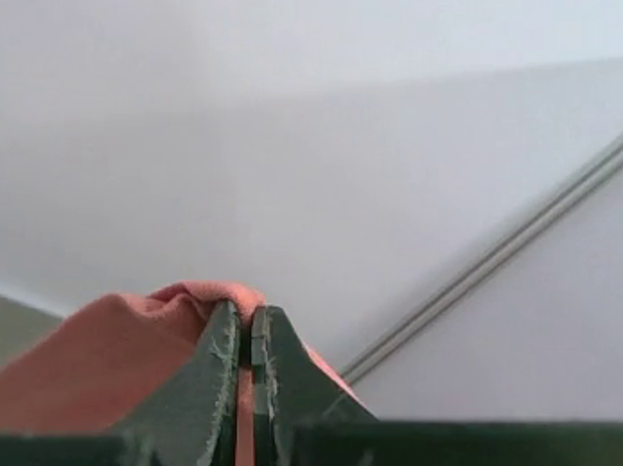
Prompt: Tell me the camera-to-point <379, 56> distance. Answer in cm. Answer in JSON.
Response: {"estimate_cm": 86.6}

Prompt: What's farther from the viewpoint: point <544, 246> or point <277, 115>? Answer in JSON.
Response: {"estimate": "point <544, 246>"}

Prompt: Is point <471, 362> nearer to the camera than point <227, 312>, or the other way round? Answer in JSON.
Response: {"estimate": "point <227, 312>"}

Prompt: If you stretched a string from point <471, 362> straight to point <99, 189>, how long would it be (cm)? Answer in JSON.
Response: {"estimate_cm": 62.9}

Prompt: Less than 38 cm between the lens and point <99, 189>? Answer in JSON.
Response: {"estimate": false}

